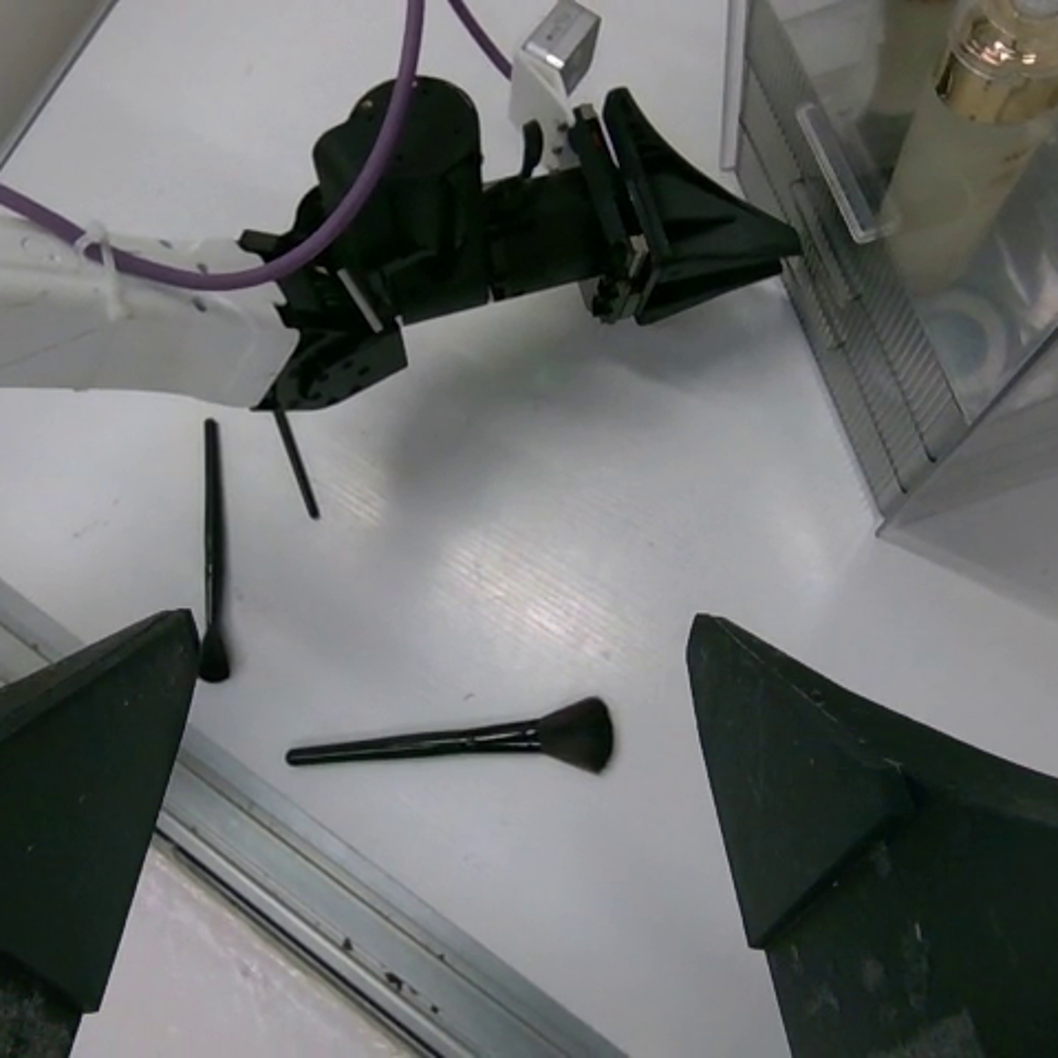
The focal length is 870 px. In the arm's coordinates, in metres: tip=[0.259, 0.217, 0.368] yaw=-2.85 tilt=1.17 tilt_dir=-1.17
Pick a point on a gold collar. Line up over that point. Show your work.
Gold collar: at (981, 91)
Going straight down, the gripper lands at: (622, 731)
Gap right in the picture ≈ 0.143 m
Gap up in the picture ≈ 0.187 m
Picture right, in the arm's axes = (cos(yaw), sin(yaw)) = (cos(-2.85), sin(-2.85)) = (-0.958, -0.287)
Picture up, in the arm's axes = (-sin(yaw), cos(yaw)) = (0.287, -0.958)
Move = gap right * picture right + gap up * picture up = 0.143 * (-0.958, -0.287) + 0.187 * (0.287, -0.958) = (-0.083, -0.220) m
Goal = tip + move = (0.259, 0.217) + (-0.083, -0.220) = (0.176, -0.003) m
Distance to move = sqrt((-0.083)^2 + (-0.220)^2) = 0.235 m
Lined up before moving (within 0.02 m)? 0.235 >= 0.02, so no
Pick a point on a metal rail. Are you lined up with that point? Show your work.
Metal rail: at (366, 929)
Going straight down, the gripper lands at: (622, 731)
Gap right in the picture ≈ -0.148 m
Gap up in the picture ≈ -0.108 m
Picture right, in the arm's axes = (cos(yaw), sin(yaw)) = (cos(-2.85), sin(-2.85)) = (-0.958, -0.287)
Picture up, in the arm's axes = (-sin(yaw), cos(yaw)) = (0.287, -0.958)
Move = gap right * picture right + gap up * picture up = -0.148 * (-0.958, -0.287) + (-0.108) * (0.287, -0.958) = (0.111, 0.146) m
Goal = tip + move = (0.259, 0.217) + (0.111, 0.146) = (0.370, 0.363) m
Distance to move = sqrt(0.111^2 + 0.146^2) = 0.183 m
Lined up (within 0.02 m)? 0.183 >= 0.02, so no
